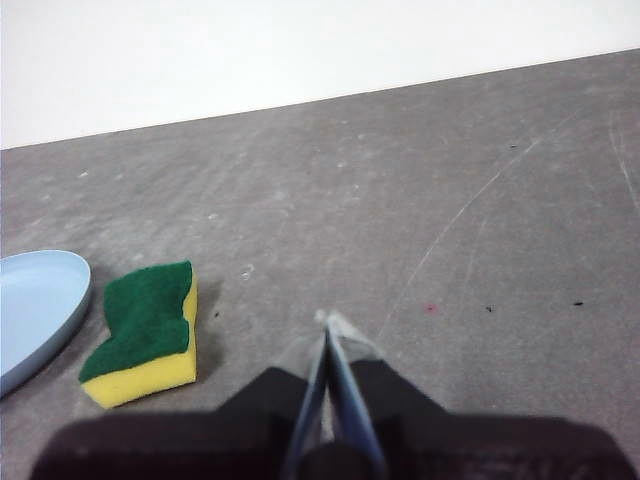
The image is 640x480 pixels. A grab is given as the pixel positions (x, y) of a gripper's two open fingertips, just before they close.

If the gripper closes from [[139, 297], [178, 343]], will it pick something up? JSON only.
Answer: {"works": false, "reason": "finger_hits_object"}

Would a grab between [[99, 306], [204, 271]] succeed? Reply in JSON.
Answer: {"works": false, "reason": "slips"}

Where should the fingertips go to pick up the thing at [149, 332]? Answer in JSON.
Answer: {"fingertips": [[104, 335], [208, 301]]}

